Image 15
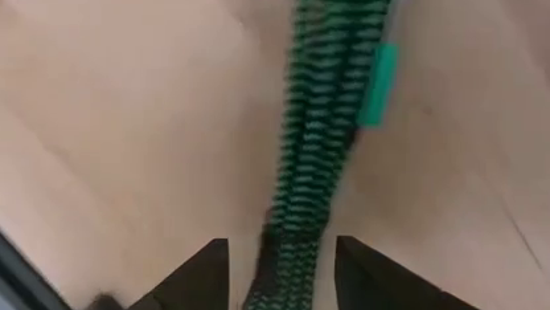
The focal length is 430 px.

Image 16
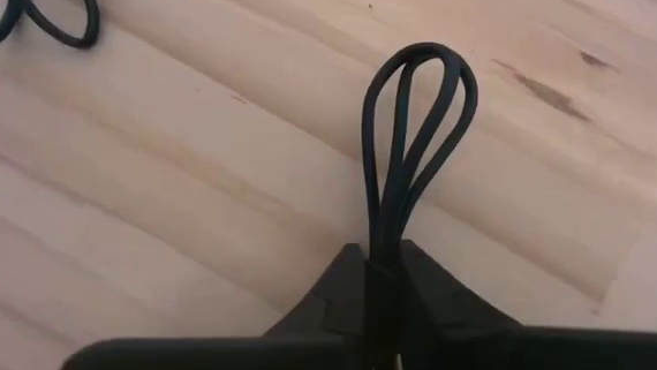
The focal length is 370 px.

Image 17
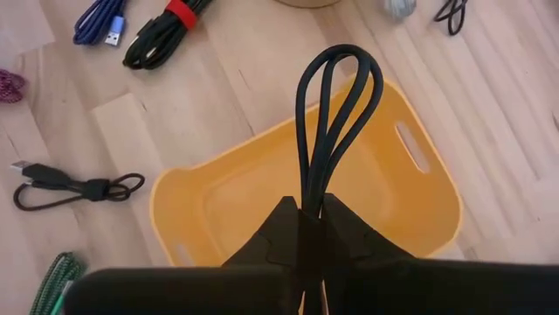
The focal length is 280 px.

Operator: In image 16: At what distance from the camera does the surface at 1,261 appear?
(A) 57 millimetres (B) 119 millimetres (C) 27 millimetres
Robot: B
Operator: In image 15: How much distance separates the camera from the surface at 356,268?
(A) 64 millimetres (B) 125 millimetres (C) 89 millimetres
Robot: C
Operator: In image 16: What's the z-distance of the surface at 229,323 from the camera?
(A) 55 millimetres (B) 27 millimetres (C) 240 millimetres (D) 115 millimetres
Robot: D
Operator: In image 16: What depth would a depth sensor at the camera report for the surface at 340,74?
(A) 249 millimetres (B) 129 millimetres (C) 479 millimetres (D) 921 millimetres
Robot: B
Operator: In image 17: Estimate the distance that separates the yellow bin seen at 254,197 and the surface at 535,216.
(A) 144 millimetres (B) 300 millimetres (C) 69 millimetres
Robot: B
